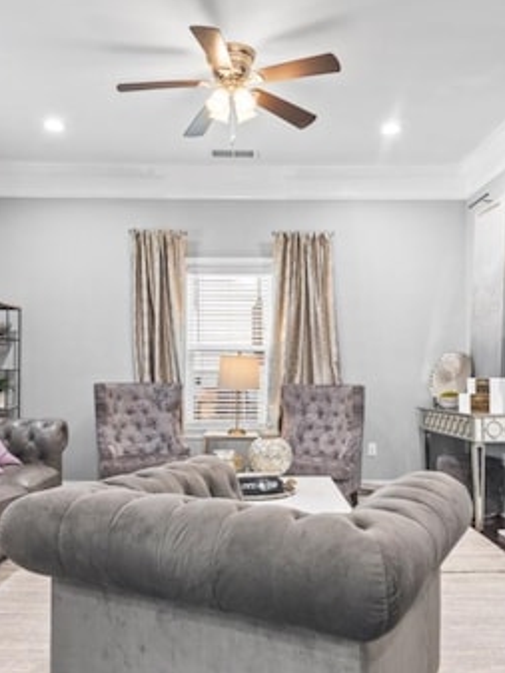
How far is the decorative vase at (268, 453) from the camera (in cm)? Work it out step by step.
Edges: (248, 455), (292, 455)
Physical span ≈ 25.8 cm
Span in the image = 292 - 248 = 44 px
Focal length ≈ 690 px
Distance = focal length * physical span / span in the image = 690 * 25.8 / 44 = 404.6 cm
